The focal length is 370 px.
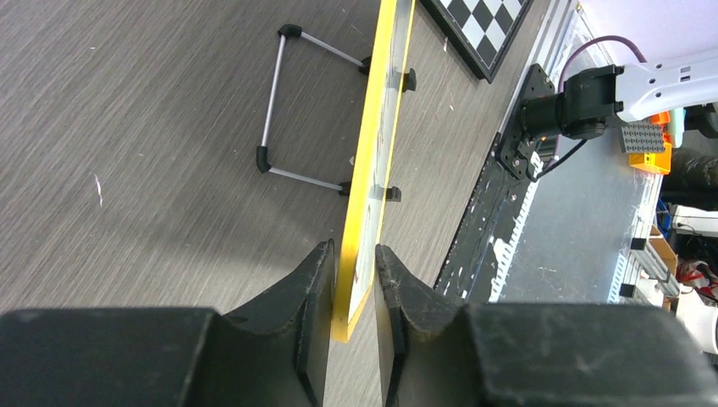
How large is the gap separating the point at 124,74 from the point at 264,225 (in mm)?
175

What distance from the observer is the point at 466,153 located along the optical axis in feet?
1.724

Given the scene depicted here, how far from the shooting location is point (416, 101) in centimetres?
47.3

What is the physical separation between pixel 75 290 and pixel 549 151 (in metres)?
0.671

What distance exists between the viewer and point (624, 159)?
31.84 inches

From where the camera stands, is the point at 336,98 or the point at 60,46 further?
the point at 336,98

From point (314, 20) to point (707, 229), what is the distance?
12.346ft

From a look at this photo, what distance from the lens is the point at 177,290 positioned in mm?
319

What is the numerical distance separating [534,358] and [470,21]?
55.7cm

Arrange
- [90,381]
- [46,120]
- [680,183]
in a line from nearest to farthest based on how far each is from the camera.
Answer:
[90,381]
[46,120]
[680,183]

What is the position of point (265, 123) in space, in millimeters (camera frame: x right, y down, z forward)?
(-93, -82, 363)

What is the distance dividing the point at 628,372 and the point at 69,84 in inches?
14.39

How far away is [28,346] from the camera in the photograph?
3.2 centimetres

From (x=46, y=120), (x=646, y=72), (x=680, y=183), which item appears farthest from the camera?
(x=680, y=183)

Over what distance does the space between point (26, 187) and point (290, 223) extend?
8.22 inches

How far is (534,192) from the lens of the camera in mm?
615

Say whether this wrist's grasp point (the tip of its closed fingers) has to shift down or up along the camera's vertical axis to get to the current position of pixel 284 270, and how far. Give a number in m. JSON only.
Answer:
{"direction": "down", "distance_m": 0.048}

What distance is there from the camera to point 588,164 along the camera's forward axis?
28.24 inches

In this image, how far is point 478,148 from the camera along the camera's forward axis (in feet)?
1.771

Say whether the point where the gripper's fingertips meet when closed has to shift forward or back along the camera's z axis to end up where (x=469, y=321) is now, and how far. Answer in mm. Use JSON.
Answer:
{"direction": "back", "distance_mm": 115}

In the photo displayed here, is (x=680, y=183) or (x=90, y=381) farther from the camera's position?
(x=680, y=183)

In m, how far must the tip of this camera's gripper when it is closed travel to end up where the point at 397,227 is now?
0.309

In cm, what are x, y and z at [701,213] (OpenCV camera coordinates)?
(276.3, 5.9, 291.6)

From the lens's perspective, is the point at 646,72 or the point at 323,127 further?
the point at 646,72

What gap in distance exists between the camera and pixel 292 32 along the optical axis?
0.375 m

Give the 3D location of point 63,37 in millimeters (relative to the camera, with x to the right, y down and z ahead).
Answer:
(-226, -129, 277)

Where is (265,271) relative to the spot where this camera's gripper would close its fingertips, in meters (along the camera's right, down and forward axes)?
(-0.090, 0.047, 0.213)
